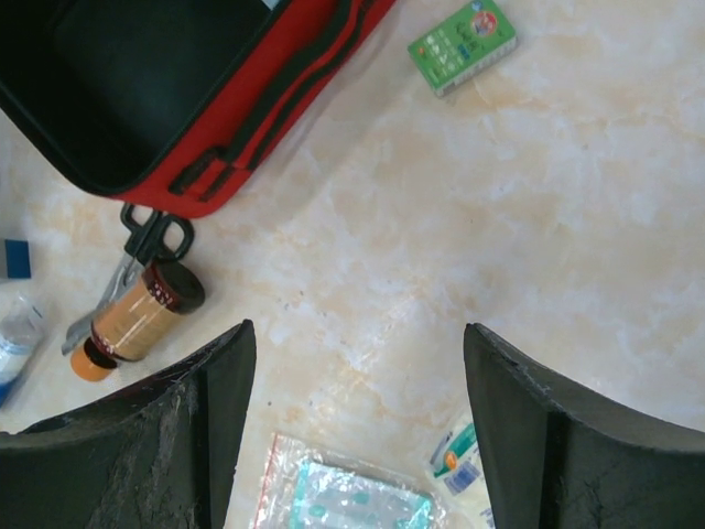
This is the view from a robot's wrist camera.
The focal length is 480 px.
the kit located at [269, 89] distance from lens ... 27.9 centimeters.
measured depth of point [581, 314] ... 27.7 centimeters.
point [34, 24] depth (from camera) ... 37.7 centimeters.
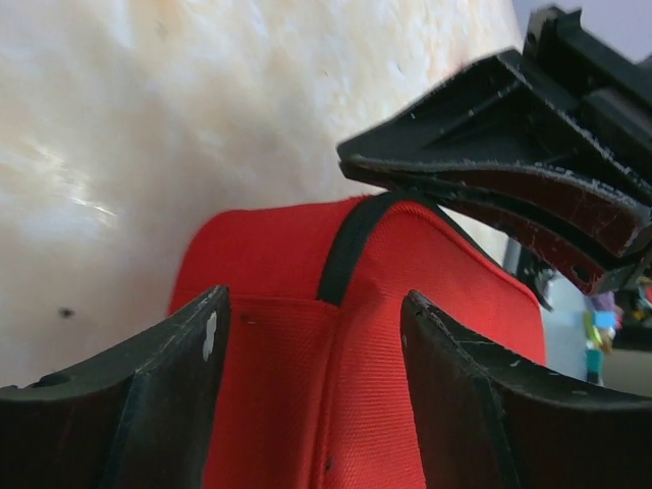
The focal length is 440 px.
point [456, 86] distance from lens ... 19.7 centimeters.
measured depth of the red fabric located at [363, 347] ... 14.2 centimeters.
point [159, 399] depth (from camera) ... 8.1 centimeters.
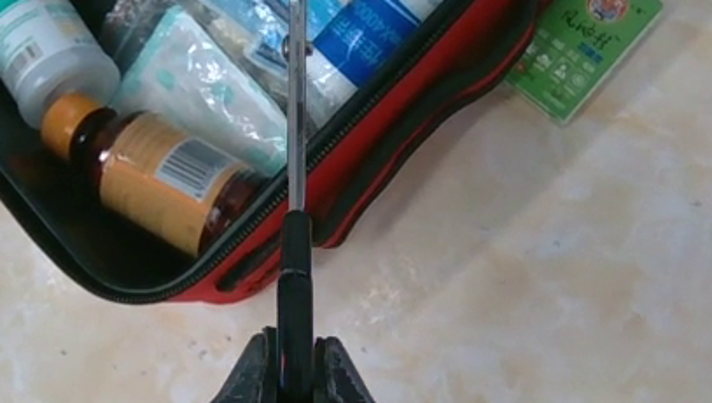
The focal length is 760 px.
the white bottle located at [18, 14] distance from lens ... 31.5 centimeters.
measured depth of the green packet located at [583, 32] ... 29.9 centimeters.
point [261, 155] depth (from camera) ... 31.1 centimeters.
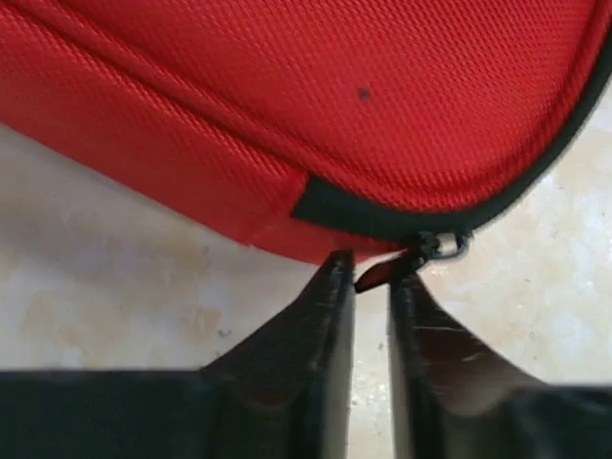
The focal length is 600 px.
point [490, 198] distance from lens ... 12.4 centimeters.
measured depth of point [550, 90] ... 12.5 centimeters.
point [372, 421] depth (from camera) ... 20.7 centimeters.
